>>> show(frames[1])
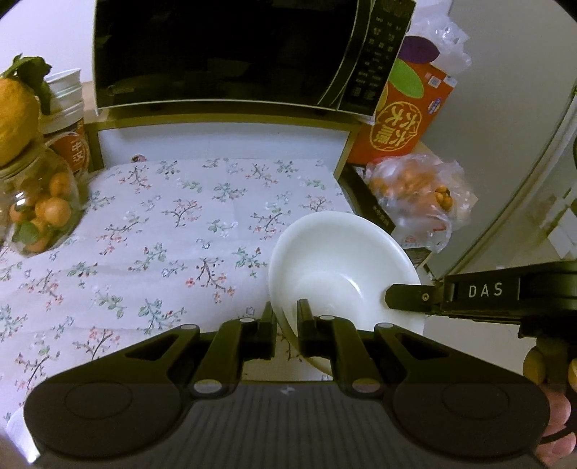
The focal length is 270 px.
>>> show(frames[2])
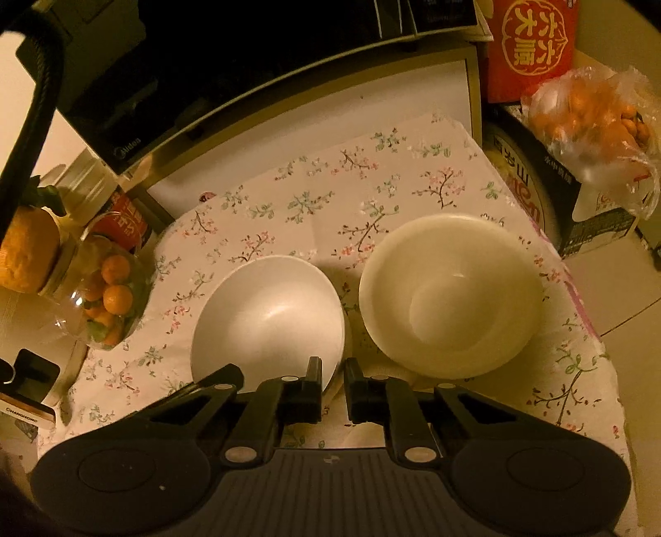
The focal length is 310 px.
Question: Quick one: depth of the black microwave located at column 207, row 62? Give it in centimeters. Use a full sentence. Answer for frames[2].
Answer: The z-distance from the camera to the black microwave located at column 207, row 62 is 20.2 centimetres.

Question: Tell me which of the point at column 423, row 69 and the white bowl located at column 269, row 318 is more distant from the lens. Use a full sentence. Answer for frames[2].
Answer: Comparing the point at column 423, row 69 with the white bowl located at column 269, row 318, the object at greater depth is the point at column 423, row 69.

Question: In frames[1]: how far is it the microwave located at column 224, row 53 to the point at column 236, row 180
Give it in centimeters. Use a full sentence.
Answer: The Euclidean distance from the microwave located at column 224, row 53 to the point at column 236, row 180 measures 19.0 centimetres.

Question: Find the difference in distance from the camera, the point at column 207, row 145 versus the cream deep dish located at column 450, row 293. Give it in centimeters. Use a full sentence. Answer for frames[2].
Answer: The additional distance from the camera to the point at column 207, row 145, beyond the cream deep dish located at column 450, row 293, is 11.6 centimetres.

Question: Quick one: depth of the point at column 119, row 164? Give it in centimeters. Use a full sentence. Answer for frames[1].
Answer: Along the camera's viewing axis, the point at column 119, row 164 is 37.4 centimetres out.

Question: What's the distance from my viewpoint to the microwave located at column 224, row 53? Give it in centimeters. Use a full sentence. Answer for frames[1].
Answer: The microwave located at column 224, row 53 has a depth from the camera of 26.2 centimetres.

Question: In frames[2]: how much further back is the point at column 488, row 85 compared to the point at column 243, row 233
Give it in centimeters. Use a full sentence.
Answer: The depth of the point at column 488, row 85 exceeds that of the point at column 243, row 233 by 7.2 centimetres.

